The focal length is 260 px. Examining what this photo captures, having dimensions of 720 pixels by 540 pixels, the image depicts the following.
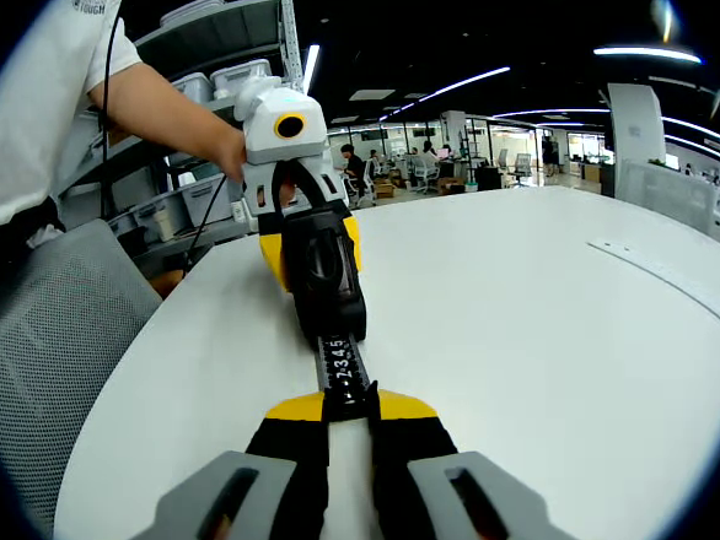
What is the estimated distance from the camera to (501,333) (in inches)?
6.03

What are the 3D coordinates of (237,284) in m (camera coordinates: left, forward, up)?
(0.153, 0.300, -0.018)

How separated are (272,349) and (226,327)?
0.216 ft

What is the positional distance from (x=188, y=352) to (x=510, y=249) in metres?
0.353

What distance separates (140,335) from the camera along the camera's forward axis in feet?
0.673

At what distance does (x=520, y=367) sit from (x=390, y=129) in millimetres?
6063

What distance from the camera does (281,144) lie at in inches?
8.04

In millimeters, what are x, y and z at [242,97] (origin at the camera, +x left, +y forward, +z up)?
(106, 181, 158)

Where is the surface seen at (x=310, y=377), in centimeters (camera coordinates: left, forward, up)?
(3.0, 14.6, -6.5)

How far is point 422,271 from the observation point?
0.847ft

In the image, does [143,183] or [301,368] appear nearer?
[301,368]

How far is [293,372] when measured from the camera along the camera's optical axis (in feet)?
0.498

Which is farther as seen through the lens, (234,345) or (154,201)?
(154,201)

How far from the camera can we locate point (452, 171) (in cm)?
457.2

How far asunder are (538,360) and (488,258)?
15.9cm

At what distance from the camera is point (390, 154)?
525.7 cm

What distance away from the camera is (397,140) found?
5265mm

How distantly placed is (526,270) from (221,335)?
0.294 meters

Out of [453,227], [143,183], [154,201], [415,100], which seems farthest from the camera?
[415,100]

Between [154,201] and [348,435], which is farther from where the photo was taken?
[154,201]

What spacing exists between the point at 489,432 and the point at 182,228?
4.985 ft

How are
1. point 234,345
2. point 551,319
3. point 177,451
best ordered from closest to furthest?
point 177,451 → point 551,319 → point 234,345

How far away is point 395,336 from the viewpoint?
172 millimetres
